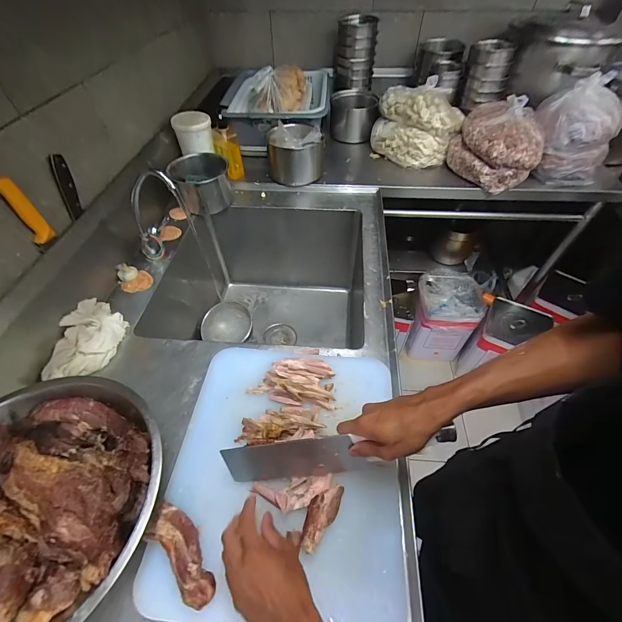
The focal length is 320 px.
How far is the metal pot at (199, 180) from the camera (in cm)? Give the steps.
Edges: (166, 176), (228, 176)
Physical size ~ 19.1 cm
Apparent size = 228 - 166 = 62 px
Depth = focal length * physical size / apparent size = 320 * 19.1 / 62 = 98.6 cm
